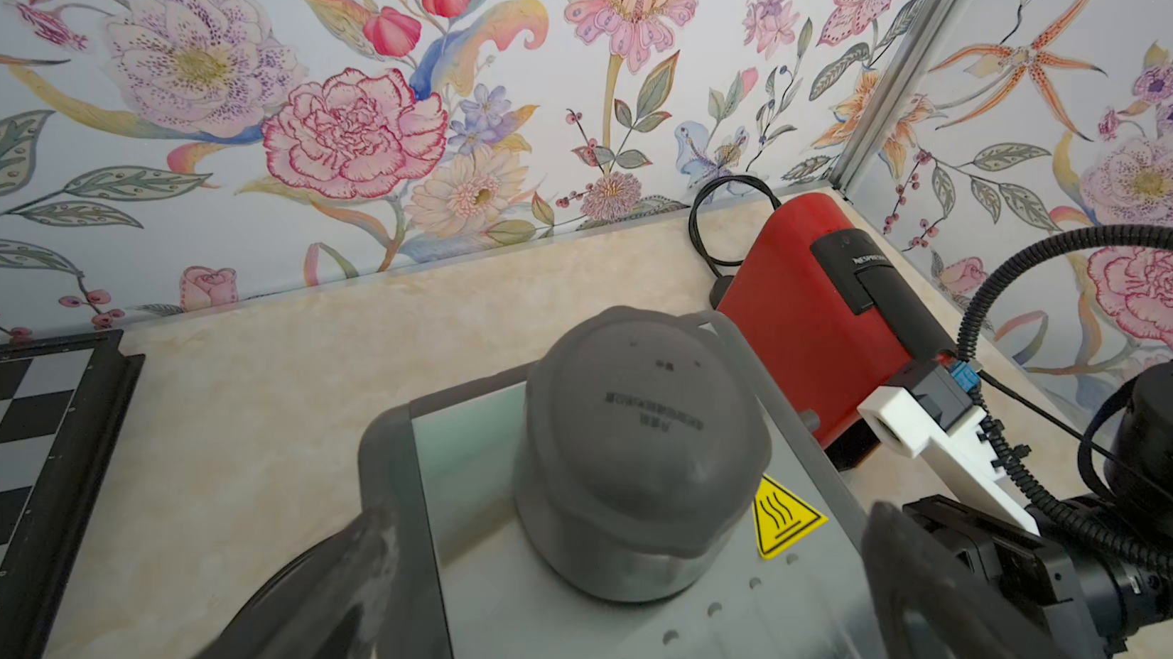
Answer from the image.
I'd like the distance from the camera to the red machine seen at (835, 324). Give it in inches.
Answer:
About 14.8 inches.
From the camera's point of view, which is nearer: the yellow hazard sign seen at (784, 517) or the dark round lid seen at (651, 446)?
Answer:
The nearer one is the dark round lid.
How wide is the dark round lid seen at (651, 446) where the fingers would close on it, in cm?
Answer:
Something like 6.8 centimeters.
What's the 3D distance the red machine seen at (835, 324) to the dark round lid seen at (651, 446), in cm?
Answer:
Straight line: 29.7 centimeters.
